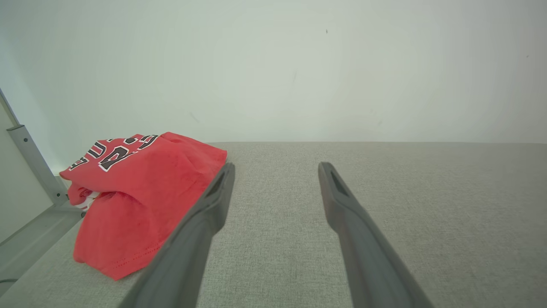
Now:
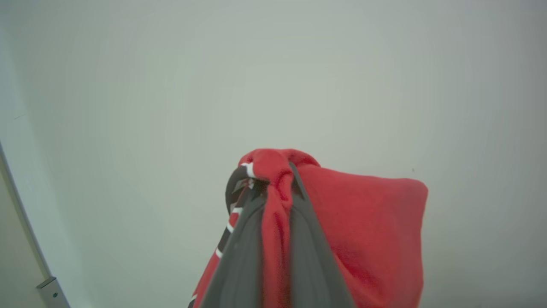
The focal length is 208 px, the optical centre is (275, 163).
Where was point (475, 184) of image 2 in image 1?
[382, 39]
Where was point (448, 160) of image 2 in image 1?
[366, 16]
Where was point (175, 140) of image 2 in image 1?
out of view
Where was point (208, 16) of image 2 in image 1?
out of view
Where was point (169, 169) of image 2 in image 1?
[135, 12]
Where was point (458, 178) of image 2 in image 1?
[371, 33]
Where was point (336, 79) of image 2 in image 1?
out of view
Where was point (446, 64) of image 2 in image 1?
out of view
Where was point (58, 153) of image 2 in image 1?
out of view
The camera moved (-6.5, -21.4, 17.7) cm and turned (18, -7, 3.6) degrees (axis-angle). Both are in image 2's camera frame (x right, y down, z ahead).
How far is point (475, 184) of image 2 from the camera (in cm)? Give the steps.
In image 1: (382, 39)
Lens distortion: too large to triangulate
Depth ≈ 40.7 cm
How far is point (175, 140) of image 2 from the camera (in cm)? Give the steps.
In image 1: out of view, so can't triangulate
Depth ≈ 49.6 cm
